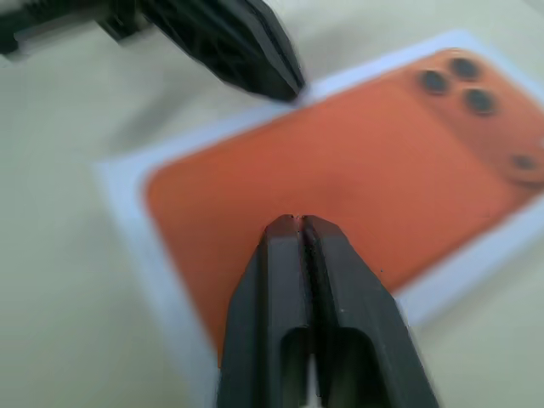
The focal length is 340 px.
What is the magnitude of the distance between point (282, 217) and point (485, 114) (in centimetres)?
11.2

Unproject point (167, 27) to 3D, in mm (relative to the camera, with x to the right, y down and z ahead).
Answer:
(-39, -69, 131)

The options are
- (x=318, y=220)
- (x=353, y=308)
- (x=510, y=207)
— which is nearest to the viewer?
(x=353, y=308)

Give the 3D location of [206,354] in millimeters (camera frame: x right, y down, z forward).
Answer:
(-16, 38, 85)

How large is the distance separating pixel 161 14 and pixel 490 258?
150 mm

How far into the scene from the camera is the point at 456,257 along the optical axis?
0.110m

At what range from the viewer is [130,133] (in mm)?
146

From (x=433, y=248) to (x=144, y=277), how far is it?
0.089 m

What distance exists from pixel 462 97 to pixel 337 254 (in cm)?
12.1

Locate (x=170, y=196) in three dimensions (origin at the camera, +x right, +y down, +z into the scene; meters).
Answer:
(-0.031, -0.002, 0.106)

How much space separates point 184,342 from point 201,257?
23 millimetres

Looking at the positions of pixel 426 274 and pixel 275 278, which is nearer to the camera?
pixel 275 278

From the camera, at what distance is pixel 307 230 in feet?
0.273

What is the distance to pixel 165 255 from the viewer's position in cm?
9.6

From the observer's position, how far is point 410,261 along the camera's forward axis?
103 millimetres

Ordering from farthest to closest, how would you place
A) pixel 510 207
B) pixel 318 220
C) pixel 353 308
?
pixel 510 207, pixel 318 220, pixel 353 308

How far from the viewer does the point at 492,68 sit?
0.169 m

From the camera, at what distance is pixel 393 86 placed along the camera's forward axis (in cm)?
14.8

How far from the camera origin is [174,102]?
0.510ft

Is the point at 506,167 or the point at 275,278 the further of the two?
the point at 506,167

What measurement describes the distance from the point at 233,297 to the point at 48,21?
121 mm

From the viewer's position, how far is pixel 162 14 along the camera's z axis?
12.8 cm
